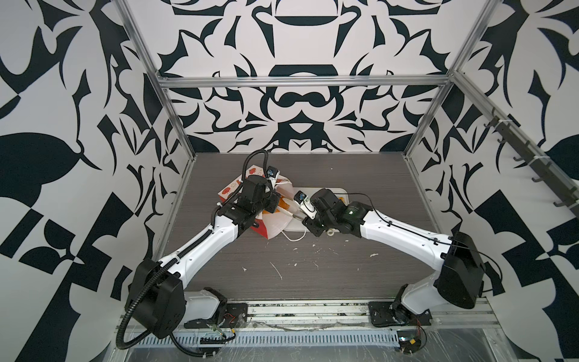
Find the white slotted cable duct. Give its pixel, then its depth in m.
(295, 337), 0.715 m
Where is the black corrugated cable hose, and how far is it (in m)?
(120, 331), 0.355 m
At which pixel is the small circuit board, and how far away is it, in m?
(409, 341), 0.709 m
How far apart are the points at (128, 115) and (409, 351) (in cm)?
119.5
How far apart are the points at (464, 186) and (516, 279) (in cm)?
33.4
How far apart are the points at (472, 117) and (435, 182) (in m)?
0.309
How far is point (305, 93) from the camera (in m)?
1.010
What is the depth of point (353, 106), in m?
1.068
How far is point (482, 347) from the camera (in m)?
0.707
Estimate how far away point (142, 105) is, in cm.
88.7
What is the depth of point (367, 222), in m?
0.545
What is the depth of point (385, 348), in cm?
69.7
